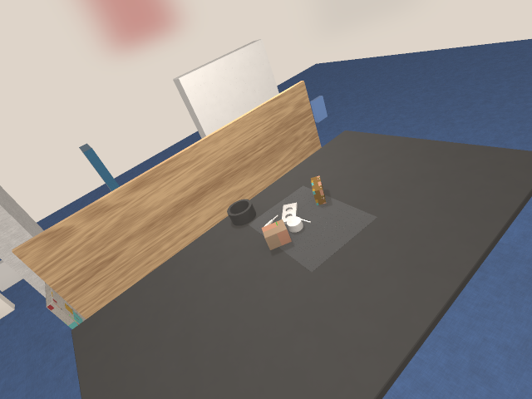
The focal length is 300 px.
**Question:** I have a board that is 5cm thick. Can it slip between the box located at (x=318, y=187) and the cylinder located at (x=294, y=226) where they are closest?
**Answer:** Yes.

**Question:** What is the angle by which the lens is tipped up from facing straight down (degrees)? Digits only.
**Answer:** 59

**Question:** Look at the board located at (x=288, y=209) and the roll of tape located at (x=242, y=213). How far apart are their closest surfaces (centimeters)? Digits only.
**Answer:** 11

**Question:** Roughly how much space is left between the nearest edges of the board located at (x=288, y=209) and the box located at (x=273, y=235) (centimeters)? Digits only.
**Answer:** 4

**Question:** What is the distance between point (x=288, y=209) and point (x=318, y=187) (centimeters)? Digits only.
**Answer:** 14

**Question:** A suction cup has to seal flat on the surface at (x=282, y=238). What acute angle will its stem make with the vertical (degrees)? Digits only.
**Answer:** 90

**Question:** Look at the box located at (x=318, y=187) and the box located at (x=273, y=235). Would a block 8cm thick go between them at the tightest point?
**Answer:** Yes.

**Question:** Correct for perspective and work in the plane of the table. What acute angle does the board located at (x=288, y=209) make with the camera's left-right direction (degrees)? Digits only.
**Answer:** 83

